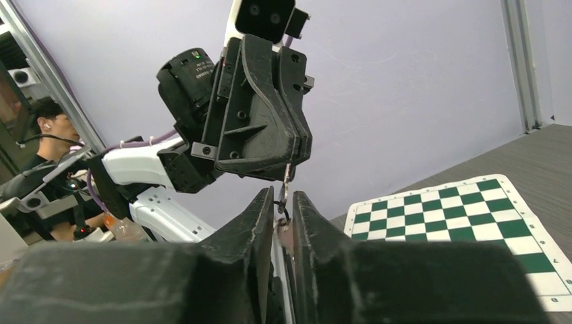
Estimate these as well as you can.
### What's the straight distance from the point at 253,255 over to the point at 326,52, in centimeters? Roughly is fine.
68

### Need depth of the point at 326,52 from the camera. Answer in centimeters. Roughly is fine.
68

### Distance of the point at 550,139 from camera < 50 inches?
Yes

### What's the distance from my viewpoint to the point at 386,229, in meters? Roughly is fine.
0.60

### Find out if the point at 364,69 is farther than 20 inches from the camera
Yes

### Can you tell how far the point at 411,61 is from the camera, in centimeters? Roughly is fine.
70

